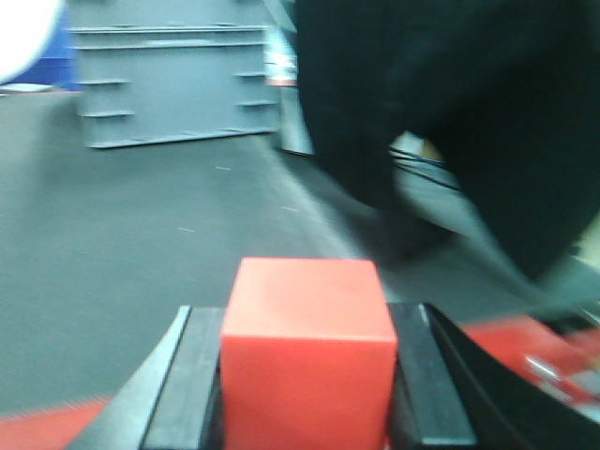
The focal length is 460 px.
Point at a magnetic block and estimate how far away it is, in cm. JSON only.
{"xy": [309, 342], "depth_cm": 8.5}
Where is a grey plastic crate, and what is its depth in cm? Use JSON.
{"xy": [159, 84], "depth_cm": 99.0}
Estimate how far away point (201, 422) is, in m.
0.077
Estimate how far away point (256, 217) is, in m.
0.731
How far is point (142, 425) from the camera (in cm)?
7.5
